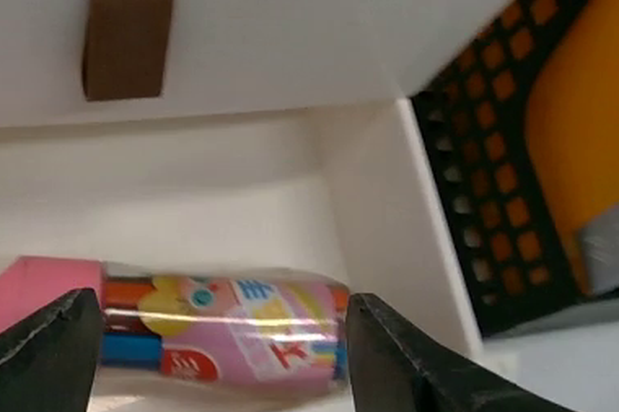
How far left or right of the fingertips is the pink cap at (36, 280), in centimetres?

Should be 6.3 centimetres left.

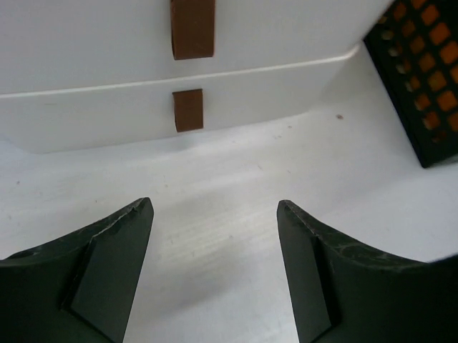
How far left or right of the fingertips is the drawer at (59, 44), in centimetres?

Should be 7.3 centimetres left.

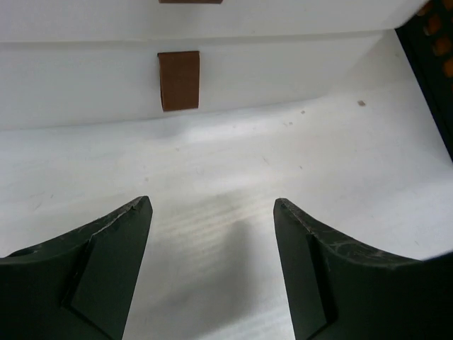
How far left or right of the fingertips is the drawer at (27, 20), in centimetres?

Should be 6.6 centimetres left.

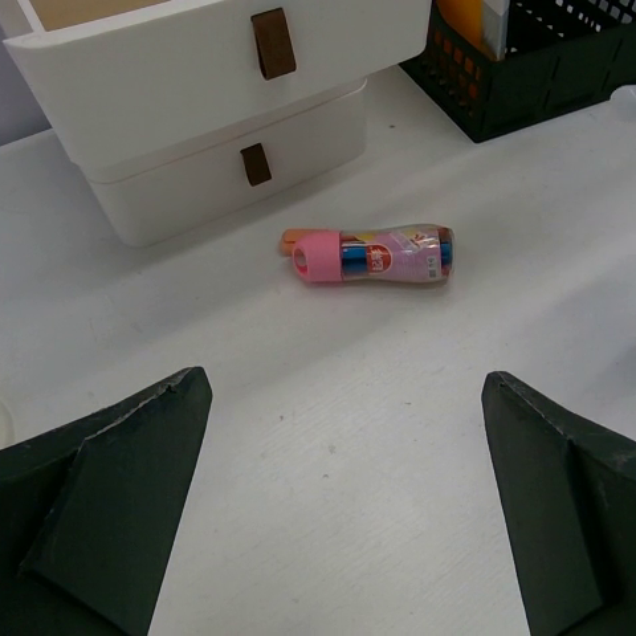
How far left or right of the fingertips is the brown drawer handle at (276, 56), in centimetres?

Should be 4.9 centimetres left.

